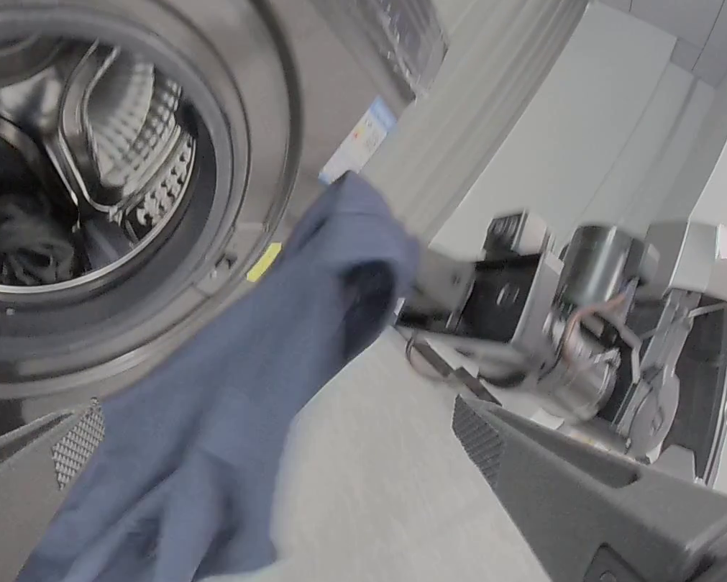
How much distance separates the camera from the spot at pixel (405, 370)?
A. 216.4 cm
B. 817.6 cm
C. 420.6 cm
A.
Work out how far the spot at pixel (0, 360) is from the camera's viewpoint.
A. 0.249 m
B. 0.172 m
A.
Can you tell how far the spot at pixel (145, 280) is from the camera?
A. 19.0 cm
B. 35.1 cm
B.
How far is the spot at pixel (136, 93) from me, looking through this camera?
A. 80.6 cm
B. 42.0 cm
B.
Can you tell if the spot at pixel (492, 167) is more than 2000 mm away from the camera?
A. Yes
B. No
A.
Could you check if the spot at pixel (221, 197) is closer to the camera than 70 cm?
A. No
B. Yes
B.
